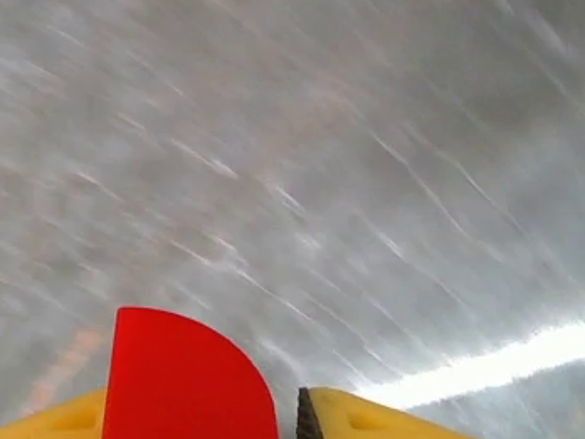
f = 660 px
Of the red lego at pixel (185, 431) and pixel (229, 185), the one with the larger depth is pixel (229, 185).
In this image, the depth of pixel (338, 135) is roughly 17.4 cm.
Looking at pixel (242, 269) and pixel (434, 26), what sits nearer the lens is pixel (434, 26).
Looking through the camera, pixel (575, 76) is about 15.4 cm away.
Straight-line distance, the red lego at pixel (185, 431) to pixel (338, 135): 11.8 cm.
